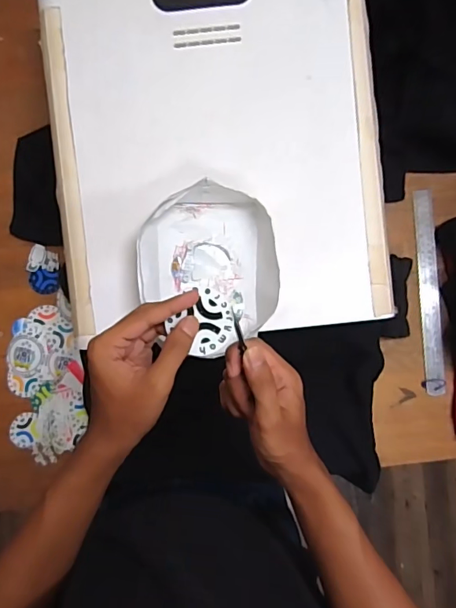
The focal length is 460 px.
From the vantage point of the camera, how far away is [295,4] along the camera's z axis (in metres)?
0.613

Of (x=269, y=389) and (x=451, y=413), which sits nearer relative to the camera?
(x=269, y=389)

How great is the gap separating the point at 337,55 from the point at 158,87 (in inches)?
8.78

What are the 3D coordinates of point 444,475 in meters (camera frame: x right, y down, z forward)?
(0.716, 0.581, 1.559)

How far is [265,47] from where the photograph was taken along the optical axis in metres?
0.609

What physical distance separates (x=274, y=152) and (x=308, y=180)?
0.054 m

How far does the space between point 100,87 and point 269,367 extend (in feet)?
1.390

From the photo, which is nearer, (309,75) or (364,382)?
(309,75)

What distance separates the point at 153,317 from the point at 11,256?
0.441 m

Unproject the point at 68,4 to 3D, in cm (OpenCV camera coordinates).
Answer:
(-20.1, -36.6, 59.0)

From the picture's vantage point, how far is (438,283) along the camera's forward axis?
0.773 m

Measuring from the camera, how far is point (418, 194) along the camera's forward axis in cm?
79.3

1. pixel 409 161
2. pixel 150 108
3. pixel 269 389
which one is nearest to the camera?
pixel 269 389

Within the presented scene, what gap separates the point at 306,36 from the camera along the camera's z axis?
0.612 metres

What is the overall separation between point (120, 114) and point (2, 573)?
520 millimetres

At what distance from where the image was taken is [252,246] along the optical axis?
1.890 feet

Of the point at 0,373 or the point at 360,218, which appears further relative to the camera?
the point at 0,373

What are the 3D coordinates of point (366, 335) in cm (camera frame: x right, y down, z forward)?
(19.8, 5.0, 68.9)

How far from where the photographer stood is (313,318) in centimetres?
58.9

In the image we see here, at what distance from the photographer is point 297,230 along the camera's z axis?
1.935ft

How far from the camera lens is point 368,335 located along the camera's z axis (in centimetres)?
68.9

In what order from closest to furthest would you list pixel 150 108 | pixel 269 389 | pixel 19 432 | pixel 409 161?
pixel 269 389 < pixel 150 108 < pixel 19 432 < pixel 409 161

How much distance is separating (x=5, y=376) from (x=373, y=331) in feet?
1.863
